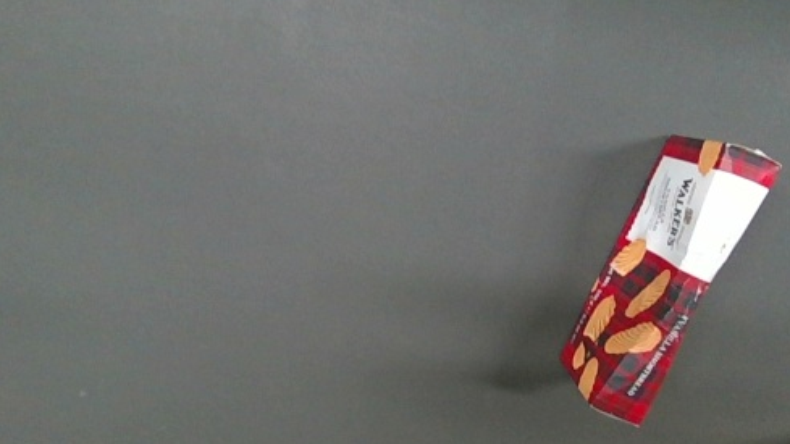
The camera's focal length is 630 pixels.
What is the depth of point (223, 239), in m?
0.56
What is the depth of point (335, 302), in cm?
56.5
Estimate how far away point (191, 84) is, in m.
0.53
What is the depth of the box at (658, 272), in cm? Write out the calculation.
True size ≈ 20.8 cm
Opposite edges: (588, 402), (729, 144)
Size in the image = √((729 − 588)² + (402 − 144)²) = 294 px
Distance = focal length × true size ÷ size in the image = 630 × 20.8 ÷ 294 = 44.6 cm
